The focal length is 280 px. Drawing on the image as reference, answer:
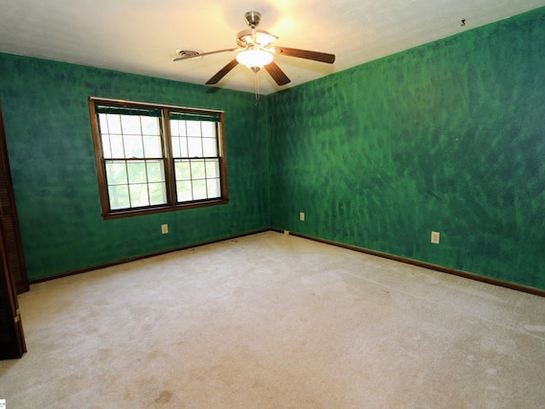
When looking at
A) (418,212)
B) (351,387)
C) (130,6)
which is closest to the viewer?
(351,387)

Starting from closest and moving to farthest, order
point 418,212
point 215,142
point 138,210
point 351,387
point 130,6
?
point 351,387 → point 130,6 → point 418,212 → point 138,210 → point 215,142

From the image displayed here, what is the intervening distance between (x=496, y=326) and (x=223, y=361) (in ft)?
6.52

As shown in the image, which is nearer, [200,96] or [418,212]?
[418,212]

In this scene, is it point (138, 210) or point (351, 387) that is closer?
point (351, 387)

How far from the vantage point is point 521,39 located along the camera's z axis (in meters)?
2.36

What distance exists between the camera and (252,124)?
490cm

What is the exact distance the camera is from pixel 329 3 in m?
2.13

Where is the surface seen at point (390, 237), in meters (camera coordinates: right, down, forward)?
(1.49, 0.41, 3.52)

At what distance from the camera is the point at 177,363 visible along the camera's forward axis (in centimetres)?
183

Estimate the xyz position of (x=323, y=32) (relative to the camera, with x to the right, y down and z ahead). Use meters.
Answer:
(0.47, -1.59, 2.60)

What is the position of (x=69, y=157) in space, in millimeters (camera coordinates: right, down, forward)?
(-2353, -546, 3387)

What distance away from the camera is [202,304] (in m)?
2.59

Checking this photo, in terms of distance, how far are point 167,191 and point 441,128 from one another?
3569 mm

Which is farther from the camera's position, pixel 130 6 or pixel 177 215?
pixel 177 215

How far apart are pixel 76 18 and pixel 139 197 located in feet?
7.11

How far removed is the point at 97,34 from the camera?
2601mm

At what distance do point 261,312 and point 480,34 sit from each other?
10.5 feet

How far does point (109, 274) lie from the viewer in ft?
11.2

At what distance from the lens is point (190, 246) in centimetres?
435

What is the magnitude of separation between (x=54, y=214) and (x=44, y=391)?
229 cm

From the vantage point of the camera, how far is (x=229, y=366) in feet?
5.86

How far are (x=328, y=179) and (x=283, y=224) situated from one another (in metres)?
1.31
